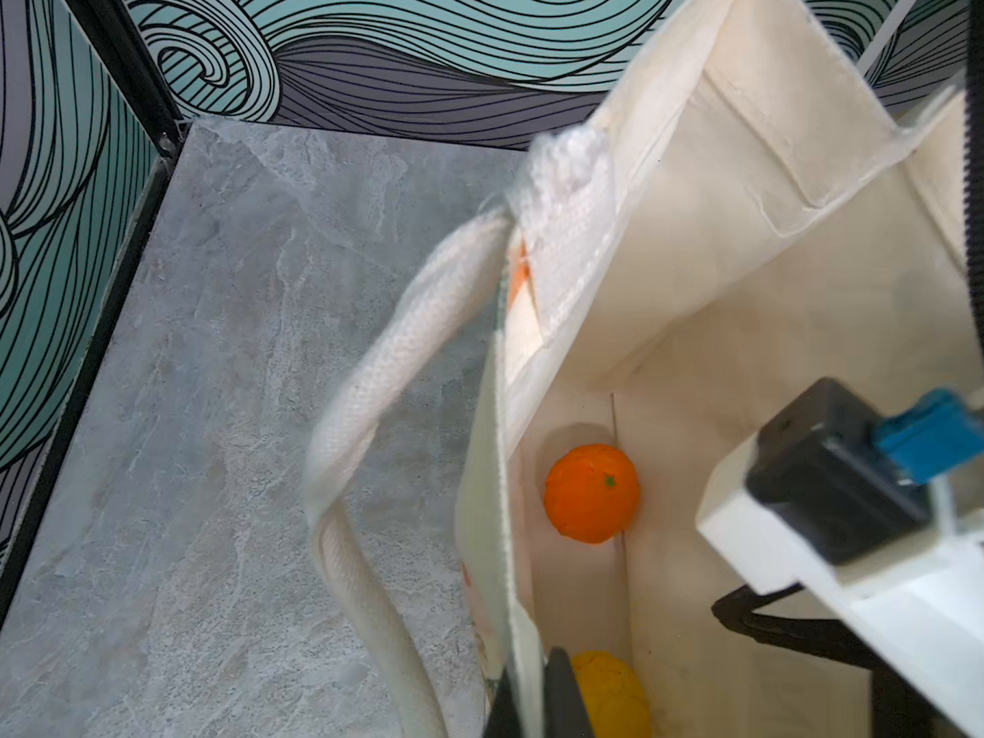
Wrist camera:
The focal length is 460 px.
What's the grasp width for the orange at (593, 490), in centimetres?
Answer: 6.9
